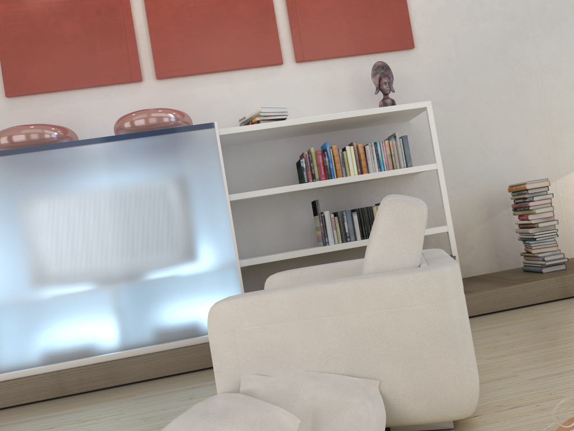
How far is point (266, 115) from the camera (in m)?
3.73
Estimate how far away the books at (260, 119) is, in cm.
374.4
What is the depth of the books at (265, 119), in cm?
372.5
